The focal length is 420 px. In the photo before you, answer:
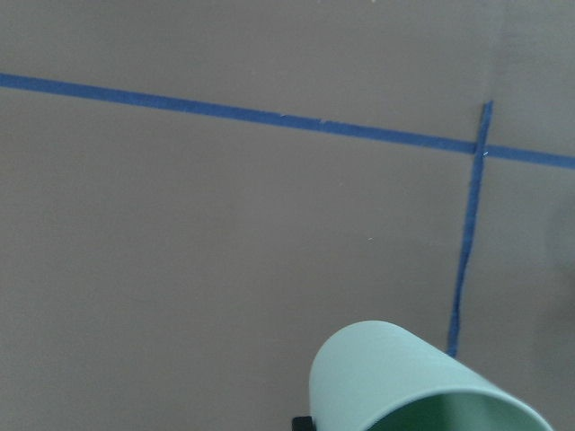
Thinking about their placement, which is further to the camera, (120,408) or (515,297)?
(515,297)

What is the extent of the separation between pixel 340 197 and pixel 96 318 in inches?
8.96

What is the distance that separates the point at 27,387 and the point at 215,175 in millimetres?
235

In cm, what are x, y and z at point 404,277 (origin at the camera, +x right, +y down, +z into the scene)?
(10.3, 5.3, 36.7)

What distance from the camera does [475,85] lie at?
365mm

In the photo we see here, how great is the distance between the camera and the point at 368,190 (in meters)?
0.36

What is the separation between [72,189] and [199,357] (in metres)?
0.17

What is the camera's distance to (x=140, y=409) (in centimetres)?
35.2

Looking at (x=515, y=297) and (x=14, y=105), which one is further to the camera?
(x=515, y=297)

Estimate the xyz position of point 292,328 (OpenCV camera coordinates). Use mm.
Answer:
(4, 95, 360)

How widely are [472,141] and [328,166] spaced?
5.11 inches

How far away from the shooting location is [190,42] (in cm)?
34.3

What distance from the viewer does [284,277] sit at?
1.173ft

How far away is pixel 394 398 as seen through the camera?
15.8 centimetres

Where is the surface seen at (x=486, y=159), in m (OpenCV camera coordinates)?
(0.175, -0.052, 0.369)

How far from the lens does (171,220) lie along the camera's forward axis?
34.7 centimetres

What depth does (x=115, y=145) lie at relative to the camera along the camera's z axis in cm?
34.2

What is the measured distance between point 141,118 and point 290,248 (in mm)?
163

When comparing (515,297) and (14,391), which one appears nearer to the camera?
(14,391)

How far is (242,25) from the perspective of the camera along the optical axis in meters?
0.34

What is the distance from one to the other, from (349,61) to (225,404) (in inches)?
12.25
